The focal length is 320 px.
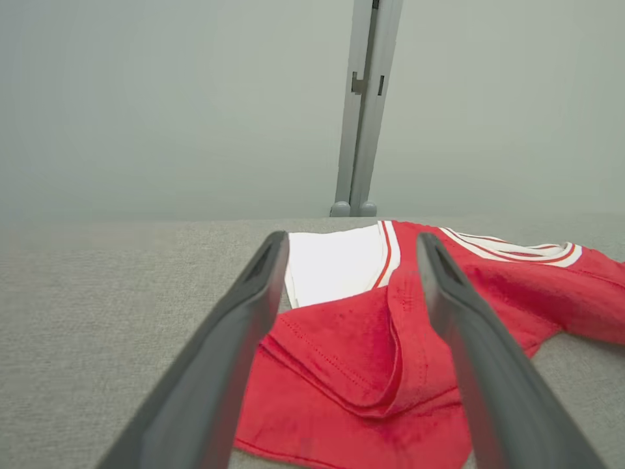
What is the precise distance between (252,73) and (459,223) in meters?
0.411

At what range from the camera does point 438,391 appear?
17.7 centimetres

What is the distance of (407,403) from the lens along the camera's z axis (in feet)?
0.559

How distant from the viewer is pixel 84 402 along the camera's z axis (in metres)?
0.182

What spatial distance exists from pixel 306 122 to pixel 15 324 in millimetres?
494

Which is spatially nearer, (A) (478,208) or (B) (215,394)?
(B) (215,394)

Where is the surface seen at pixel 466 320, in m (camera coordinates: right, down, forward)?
(0.036, 0.020, 0.072)

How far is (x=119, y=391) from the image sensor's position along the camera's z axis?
0.188 m

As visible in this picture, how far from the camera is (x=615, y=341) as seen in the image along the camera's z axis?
8.56 inches

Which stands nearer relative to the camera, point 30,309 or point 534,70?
point 30,309

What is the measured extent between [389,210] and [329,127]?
0.823 ft

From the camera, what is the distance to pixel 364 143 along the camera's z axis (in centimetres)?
63.1

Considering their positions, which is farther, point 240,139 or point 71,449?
point 240,139

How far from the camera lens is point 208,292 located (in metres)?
0.254

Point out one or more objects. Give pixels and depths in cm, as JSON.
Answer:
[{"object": "post", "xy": [371, 130], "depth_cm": 61.9}]

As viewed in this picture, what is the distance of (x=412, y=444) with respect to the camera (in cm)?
16.1

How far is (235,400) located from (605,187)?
3.555ft

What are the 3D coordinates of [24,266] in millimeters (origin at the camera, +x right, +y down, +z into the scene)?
(-237, 27, 274)
